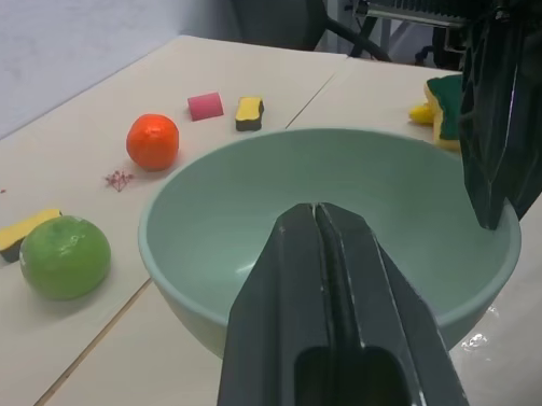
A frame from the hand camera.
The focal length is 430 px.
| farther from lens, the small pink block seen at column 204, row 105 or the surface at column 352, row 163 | small pink block seen at column 204, row 105 |
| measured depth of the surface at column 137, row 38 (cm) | 81.6 |
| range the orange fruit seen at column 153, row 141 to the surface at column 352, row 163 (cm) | 33.2 |
